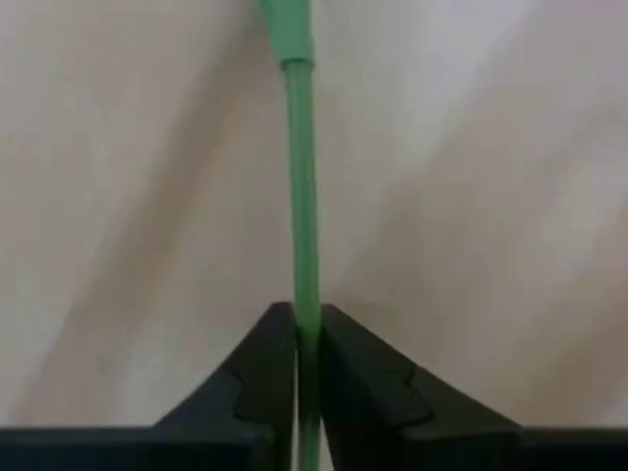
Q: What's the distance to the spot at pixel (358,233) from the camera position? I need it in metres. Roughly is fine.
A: The distance from the camera to the spot at pixel (358,233) is 0.13 metres.
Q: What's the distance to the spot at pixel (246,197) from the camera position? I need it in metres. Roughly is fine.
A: The distance from the camera to the spot at pixel (246,197) is 0.12 metres.
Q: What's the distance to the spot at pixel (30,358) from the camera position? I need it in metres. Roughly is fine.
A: The distance from the camera to the spot at pixel (30,358) is 0.12 metres.
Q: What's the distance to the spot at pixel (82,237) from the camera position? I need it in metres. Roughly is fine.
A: The distance from the camera to the spot at pixel (82,237) is 0.11 metres.
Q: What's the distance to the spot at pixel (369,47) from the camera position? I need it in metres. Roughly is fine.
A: The distance from the camera to the spot at pixel (369,47) is 0.12 metres.
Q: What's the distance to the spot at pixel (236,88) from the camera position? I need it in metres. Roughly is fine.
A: The distance from the camera to the spot at pixel (236,88) is 0.12 metres.
